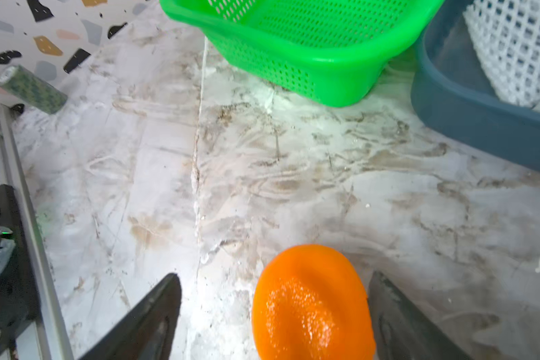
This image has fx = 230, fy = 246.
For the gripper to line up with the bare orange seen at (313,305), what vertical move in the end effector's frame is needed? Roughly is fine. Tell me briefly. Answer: 4 centimeters down in the wrist view.
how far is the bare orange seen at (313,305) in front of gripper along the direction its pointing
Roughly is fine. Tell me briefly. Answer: Around 2 centimeters forward.
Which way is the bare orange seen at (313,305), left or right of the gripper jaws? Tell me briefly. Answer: The answer is right.
